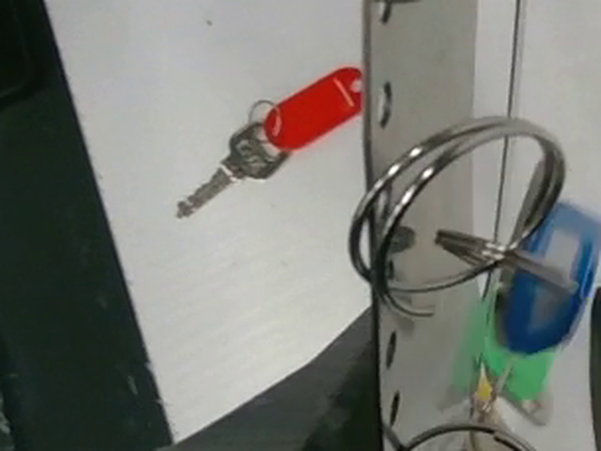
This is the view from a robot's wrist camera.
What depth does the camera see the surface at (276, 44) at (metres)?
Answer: 0.379 m
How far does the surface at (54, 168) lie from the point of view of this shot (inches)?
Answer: 15.7 in
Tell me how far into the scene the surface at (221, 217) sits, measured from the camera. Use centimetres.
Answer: 36.5 cm
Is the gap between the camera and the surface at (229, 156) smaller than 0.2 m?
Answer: nope
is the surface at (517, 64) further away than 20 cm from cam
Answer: yep
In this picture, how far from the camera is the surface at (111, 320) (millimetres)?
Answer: 370 mm
